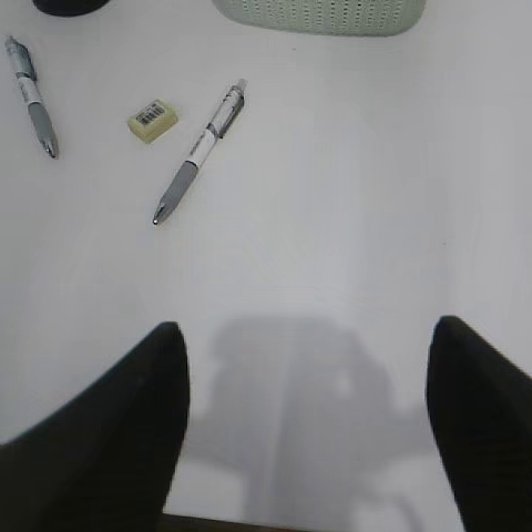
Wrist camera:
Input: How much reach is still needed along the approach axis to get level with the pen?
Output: 0.300 meters.
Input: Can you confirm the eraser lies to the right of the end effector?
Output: No.
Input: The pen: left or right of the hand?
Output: Left.
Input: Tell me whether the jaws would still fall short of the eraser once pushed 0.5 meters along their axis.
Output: No.
